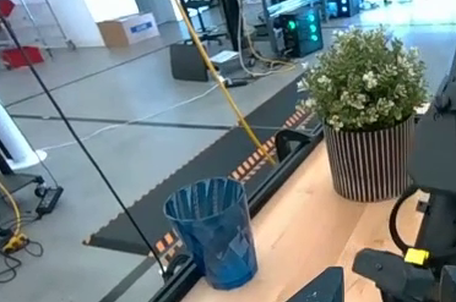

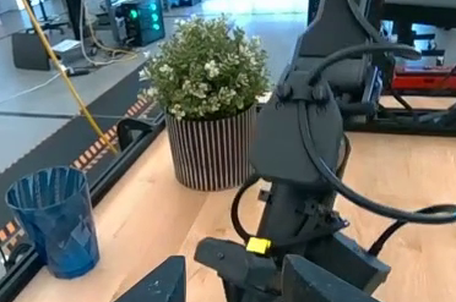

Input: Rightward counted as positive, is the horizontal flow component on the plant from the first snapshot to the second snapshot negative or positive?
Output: negative
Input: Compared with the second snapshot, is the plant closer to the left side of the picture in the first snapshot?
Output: no
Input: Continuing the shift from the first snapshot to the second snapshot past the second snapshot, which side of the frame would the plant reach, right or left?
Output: left
